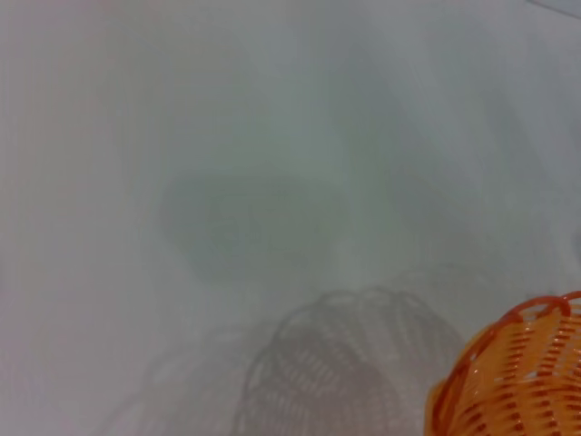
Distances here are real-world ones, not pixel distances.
Q1. Can you estimate how far the spot at 505,36 is from the spot at 231,197? Answer in a sentence.
A1. The straight-line distance between the spot at 231,197 and the spot at 505,36 is 0.453 m.

Q2. i need the depth for the spot at 494,15
Answer in a sentence.
A2. From the lens, the spot at 494,15 is about 0.604 m away.

Q3. Tell me how far into the scene the spot at 505,36 sits, measured from the camera. Answer in a sentence.
A3. Looking through the camera, the spot at 505,36 is about 0.599 m away.

Q4. How far is the spot at 204,165 from me, looking through this camera? Answer in a sentence.
A4. The spot at 204,165 is at a depth of 0.280 m.

Q5. How far off is the spot at 424,64 from whoever took this picture? Answer in a sentence.
A5. The camera's distance to the spot at 424,64 comes out to 0.465 m.

